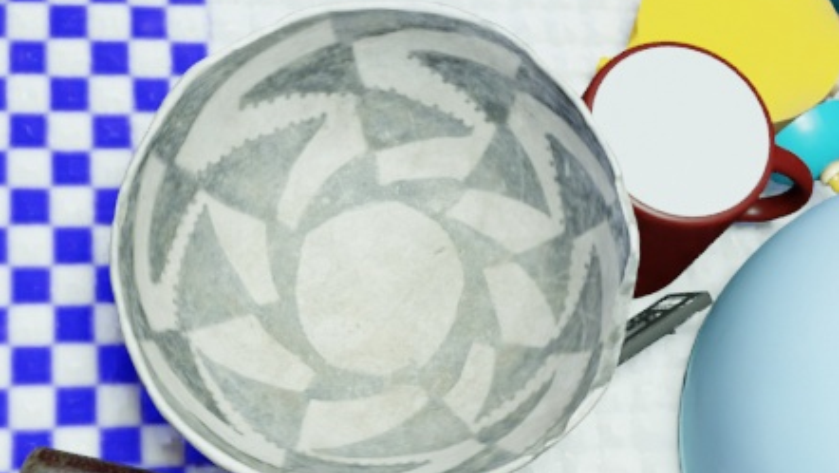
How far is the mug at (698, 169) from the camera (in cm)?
66.2
